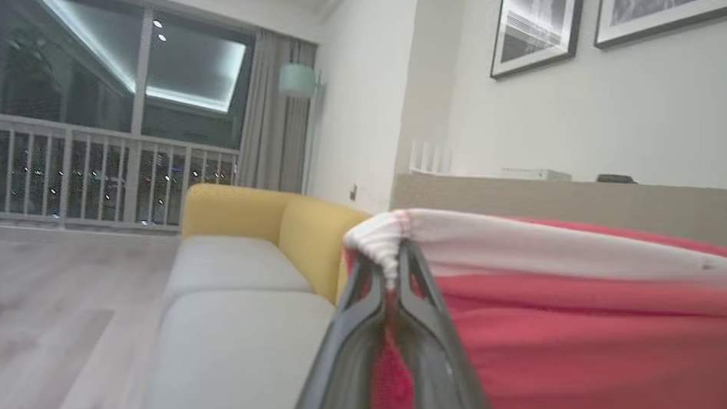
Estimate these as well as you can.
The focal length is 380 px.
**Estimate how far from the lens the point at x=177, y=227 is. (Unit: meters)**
Depth: 3.016 m.

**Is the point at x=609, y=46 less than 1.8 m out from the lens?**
yes

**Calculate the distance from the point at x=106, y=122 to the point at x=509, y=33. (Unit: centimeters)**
279.9 cm or so.

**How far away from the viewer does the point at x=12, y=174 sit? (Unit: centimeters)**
Maybe 257.3 cm.

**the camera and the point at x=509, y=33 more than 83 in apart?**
no

